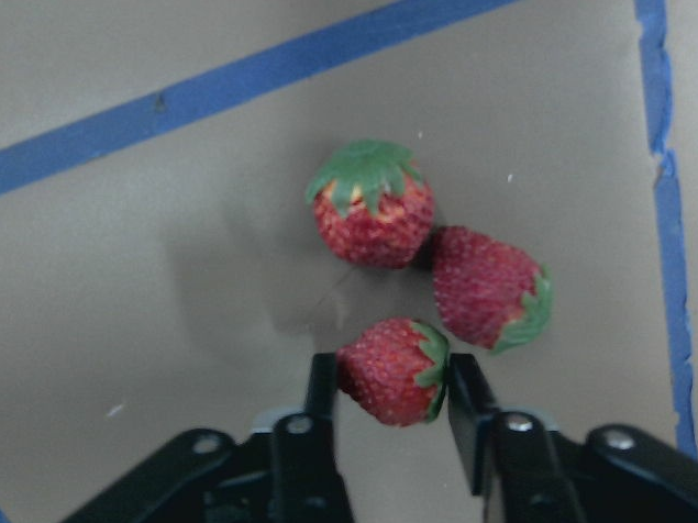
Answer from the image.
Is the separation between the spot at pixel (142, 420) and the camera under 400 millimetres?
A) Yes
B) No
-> A
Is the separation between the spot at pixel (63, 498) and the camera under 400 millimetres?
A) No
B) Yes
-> B
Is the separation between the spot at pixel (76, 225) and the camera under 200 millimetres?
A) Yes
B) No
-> A
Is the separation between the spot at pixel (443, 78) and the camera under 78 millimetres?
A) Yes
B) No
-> B
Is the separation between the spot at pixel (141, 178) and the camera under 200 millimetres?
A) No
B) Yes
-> B
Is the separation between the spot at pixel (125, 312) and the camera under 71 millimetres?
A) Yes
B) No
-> B
